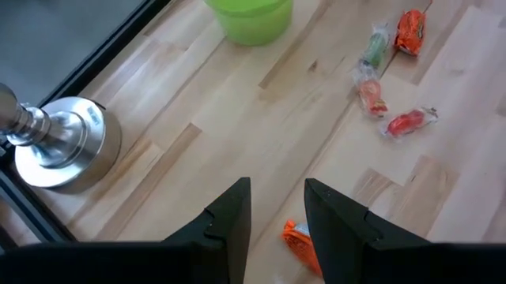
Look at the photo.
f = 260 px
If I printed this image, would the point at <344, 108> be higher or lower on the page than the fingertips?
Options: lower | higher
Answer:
higher
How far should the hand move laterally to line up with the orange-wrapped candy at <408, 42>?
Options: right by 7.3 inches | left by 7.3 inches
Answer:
right by 7.3 inches
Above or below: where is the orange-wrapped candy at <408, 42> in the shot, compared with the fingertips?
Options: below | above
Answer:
above
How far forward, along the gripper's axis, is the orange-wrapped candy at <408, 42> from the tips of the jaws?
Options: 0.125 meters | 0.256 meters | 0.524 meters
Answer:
0.256 meters
